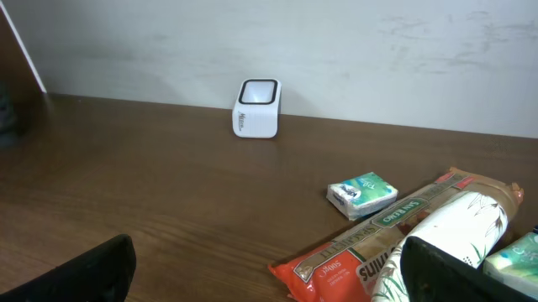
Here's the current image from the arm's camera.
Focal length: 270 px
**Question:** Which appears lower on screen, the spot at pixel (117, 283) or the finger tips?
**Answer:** the spot at pixel (117, 283)

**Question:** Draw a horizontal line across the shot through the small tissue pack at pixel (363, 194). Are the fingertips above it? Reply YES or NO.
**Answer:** NO

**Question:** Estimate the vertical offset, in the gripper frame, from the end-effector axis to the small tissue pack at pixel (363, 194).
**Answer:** down 121 mm

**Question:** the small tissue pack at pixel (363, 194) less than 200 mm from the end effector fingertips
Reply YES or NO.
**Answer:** NO

